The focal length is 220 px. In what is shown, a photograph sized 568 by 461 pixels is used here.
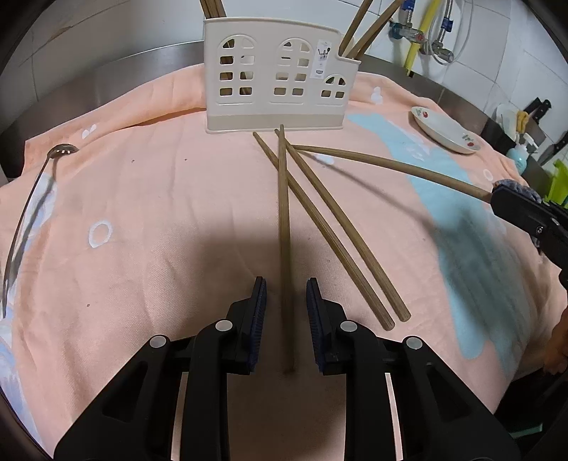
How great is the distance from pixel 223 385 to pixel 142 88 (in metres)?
0.357

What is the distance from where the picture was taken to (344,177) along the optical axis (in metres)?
0.207

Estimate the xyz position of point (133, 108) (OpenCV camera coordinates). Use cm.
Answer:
(-21.6, -17.1, 21.8)

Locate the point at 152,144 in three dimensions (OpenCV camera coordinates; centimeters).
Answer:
(-15.7, -10.0, 21.0)

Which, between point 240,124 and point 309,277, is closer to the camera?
point 309,277

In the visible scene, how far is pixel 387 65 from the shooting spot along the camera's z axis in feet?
1.107

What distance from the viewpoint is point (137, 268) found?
119 mm

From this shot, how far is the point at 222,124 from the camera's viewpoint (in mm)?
232

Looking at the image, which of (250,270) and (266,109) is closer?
(250,270)

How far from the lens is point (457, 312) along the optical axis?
4.92 inches

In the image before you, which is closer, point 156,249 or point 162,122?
point 156,249

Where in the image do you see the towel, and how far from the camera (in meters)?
[160, 213], 0.150 meters

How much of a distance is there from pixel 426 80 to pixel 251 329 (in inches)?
25.75

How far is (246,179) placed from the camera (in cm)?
18.6

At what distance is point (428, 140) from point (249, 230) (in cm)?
40.0

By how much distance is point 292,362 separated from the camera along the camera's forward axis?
101 mm

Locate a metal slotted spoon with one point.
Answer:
(61, 149)

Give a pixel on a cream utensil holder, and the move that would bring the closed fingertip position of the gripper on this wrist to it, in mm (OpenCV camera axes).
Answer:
[277,82], offset (-9, -200, 75)

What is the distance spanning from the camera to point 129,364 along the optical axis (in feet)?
0.163

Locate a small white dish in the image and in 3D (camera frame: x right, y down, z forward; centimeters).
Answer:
(446,129), at (38.9, -24.2, 38.4)

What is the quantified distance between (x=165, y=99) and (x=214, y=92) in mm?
99
